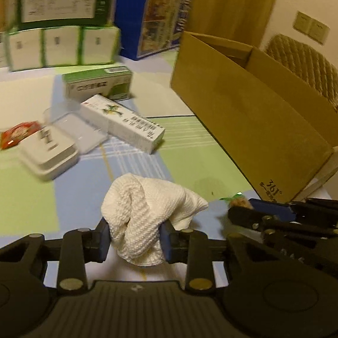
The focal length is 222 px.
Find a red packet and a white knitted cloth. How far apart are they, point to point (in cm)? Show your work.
Red packet: at (17, 133), depth ≈ 28.2 cm
White knitted cloth: at (147, 213), depth ≈ 13.8 cm
Gap across the image ≈ 19.2 cm
Depth gap = 28.2 - 13.8 = 14.4 cm
Total distance = √(gap across the image² + depth gap²) = √(19.2² + 14.4²) = 24.0 cm
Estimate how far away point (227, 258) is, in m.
0.09
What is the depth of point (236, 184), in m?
0.30
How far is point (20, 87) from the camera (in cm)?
38.1
